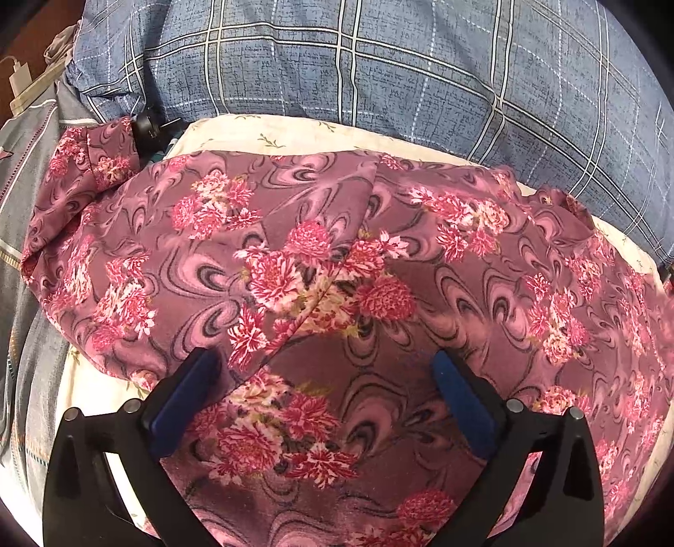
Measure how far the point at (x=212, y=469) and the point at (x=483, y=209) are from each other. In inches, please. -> 7.4 inches.
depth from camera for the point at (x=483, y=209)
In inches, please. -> 5.1 inches.
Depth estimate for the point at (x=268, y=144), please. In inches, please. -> 7.1 inches.
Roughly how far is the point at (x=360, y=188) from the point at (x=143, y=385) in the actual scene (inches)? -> 5.6 inches.
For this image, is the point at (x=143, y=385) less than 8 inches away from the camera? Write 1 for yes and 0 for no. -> 1
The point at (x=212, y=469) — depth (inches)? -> 2.8 inches.
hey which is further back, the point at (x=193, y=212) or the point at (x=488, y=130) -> The point at (x=488, y=130).
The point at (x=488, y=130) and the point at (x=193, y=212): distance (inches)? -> 10.1 inches.
